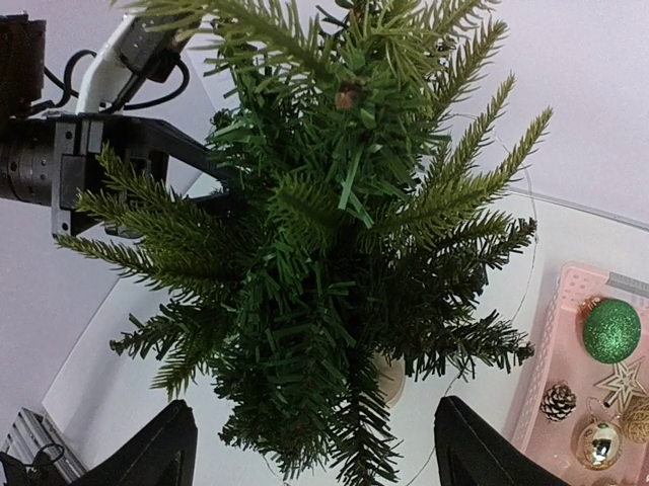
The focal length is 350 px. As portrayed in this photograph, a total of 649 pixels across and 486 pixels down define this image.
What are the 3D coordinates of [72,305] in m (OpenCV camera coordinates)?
(-0.451, 0.114, 0.527)

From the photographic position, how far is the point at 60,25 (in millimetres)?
370

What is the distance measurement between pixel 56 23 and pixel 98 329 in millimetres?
537

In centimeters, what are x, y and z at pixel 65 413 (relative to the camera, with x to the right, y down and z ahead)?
(-44.6, 30.1, 45.5)

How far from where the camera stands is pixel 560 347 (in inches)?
13.82

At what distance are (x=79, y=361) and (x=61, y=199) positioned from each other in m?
0.546

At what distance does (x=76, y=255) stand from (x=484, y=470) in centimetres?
65.3

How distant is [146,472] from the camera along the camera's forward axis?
6.2 centimetres

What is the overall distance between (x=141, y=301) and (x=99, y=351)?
12.4cm

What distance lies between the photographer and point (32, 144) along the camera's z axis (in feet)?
0.491

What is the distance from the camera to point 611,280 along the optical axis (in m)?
0.305

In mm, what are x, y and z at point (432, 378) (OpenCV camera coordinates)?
(137, 161, 382)

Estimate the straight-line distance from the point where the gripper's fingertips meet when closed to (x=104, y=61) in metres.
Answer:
0.195

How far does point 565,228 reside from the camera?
44.5 centimetres

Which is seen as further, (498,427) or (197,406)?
(197,406)

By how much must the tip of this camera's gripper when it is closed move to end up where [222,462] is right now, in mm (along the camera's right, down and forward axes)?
(-120, 225, 279)

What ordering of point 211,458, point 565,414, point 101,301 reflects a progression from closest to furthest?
point 565,414
point 211,458
point 101,301

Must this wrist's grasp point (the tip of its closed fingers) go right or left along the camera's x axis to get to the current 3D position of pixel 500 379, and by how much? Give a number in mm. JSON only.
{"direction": "right", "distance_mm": 219}

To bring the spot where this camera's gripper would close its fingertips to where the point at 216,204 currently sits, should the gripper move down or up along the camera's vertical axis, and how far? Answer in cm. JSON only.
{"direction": "up", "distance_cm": 7.3}

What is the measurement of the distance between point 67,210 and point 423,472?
40.3 cm

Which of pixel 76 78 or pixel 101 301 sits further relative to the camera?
pixel 101 301

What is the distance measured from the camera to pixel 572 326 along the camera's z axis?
14.16 inches

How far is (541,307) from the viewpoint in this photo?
391 millimetres

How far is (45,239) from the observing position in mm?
459

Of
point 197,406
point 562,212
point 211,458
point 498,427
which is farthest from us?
point 562,212

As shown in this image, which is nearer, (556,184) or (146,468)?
(146,468)
